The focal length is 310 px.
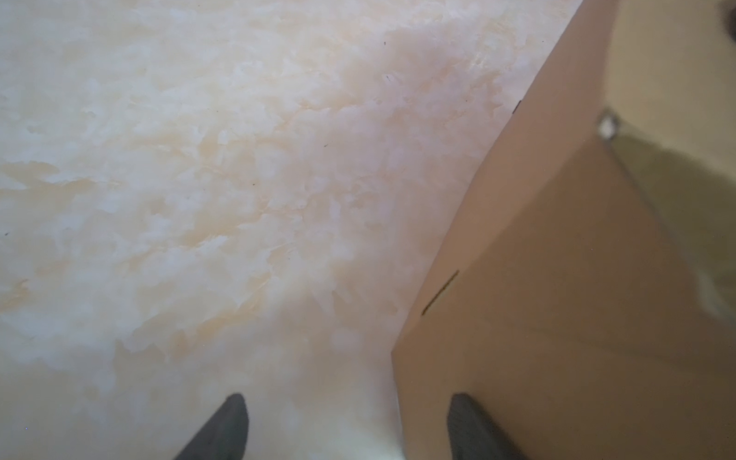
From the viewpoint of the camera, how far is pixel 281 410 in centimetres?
15.1

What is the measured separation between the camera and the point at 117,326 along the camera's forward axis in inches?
5.81

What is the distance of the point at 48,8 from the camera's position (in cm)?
22.5

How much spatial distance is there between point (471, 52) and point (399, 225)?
227 mm

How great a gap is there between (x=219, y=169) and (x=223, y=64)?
0.098 meters

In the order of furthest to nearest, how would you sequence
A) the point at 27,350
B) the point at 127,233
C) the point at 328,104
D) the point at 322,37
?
the point at 322,37 → the point at 328,104 → the point at 127,233 → the point at 27,350

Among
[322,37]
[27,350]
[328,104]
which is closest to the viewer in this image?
[27,350]

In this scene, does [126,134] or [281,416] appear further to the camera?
[126,134]

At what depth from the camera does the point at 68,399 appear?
0.130 meters

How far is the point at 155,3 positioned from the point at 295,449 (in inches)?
13.16

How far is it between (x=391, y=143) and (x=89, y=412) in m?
0.234

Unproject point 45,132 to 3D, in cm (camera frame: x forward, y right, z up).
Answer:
(18.1, -20.2, 5.7)

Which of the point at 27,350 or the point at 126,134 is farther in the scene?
the point at 126,134

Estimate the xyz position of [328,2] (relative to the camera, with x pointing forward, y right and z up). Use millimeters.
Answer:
(318, -41, 217)

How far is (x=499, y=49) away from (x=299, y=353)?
1.186ft

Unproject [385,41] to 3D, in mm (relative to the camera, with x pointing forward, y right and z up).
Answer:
(310, 16, 173)

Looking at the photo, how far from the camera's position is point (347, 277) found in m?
0.191

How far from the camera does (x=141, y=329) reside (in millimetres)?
150

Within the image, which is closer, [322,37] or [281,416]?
[281,416]

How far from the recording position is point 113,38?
22.8cm

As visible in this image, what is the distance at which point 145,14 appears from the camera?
24.8 cm

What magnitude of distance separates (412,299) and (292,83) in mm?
186

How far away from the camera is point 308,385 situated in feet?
0.523
